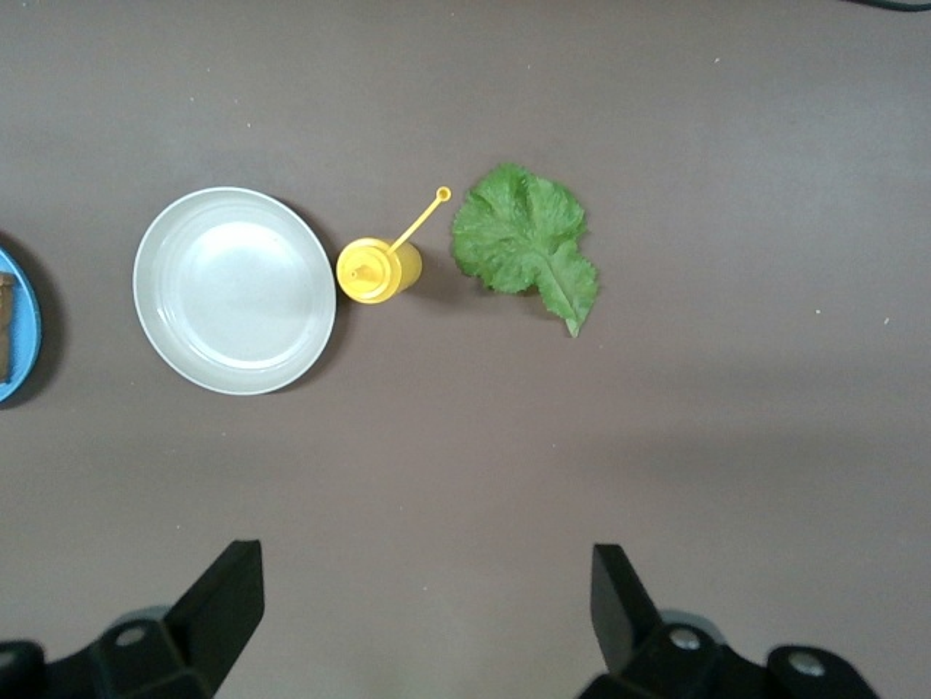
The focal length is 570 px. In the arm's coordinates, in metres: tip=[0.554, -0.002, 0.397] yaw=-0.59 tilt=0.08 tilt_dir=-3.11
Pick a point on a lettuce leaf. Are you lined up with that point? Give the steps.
Lettuce leaf: at (518, 226)
Where the gripper would land: (478, 347)
Gap right in the picture ≈ 0.038 m
Gap up in the picture ≈ 0.116 m
Picture right, in the arm's axes = (cos(yaw), sin(yaw)) = (cos(-0.59), sin(-0.59)) = (0.831, -0.556)
Picture up, in the arm's axes = (-sin(yaw), cos(yaw)) = (0.556, 0.831)
Move = gap right · picture right + gap up · picture up = 0.038 · (0.831, -0.556) + 0.116 · (0.556, 0.831) = (0.096, 0.075) m
Goal = tip + move = (0.554, -0.002) + (0.096, 0.075) = (0.650, 0.073) m
Length of the move = √(0.096² + 0.075²) = 0.122 m
Lined up (within 0.02 m)? 0.122 ≥ 0.02, so no
